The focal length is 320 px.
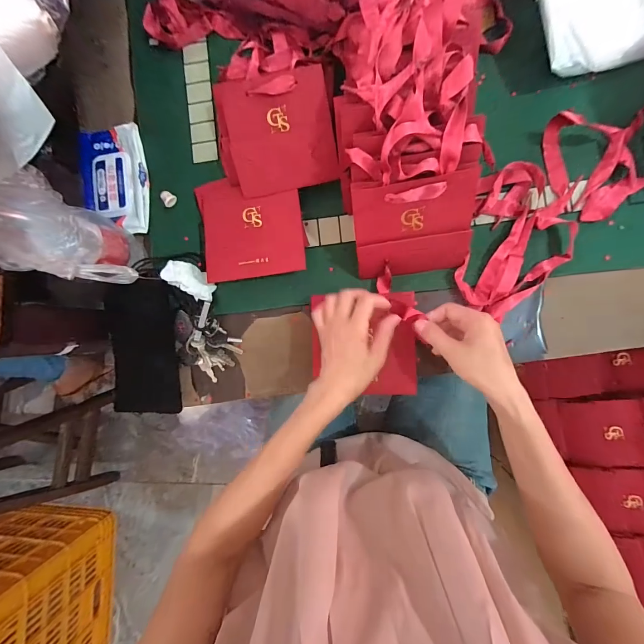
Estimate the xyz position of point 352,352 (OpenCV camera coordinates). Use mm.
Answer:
(34, 34, 359)

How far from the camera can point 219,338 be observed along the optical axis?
18.74 inches

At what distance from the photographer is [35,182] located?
0.334 meters

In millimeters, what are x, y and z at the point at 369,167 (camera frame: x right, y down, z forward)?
(51, -166, 347)

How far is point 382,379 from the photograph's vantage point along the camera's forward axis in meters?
0.449

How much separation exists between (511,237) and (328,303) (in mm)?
257

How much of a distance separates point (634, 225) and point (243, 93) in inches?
21.00

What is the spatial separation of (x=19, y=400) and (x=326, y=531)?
3.950 feet

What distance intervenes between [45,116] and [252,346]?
12.52 inches

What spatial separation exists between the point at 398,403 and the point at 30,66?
60.2 centimetres

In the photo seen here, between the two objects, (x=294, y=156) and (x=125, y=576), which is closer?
(x=294, y=156)

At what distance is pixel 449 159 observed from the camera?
34.0cm

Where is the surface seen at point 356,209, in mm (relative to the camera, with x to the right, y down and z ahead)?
(40, -129, 370)

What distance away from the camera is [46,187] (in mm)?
342

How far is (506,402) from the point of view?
0.325 m

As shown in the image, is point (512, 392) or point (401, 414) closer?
point (512, 392)

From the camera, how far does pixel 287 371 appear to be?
18.67 inches

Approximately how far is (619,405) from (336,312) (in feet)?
2.264

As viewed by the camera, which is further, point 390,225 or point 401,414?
point 401,414

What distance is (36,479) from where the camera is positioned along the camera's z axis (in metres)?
1.045

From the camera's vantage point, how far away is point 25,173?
1.069ft

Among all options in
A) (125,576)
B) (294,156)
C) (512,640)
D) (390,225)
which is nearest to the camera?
(512,640)

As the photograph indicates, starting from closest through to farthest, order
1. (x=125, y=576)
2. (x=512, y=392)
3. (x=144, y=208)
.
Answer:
(x=512, y=392), (x=144, y=208), (x=125, y=576)
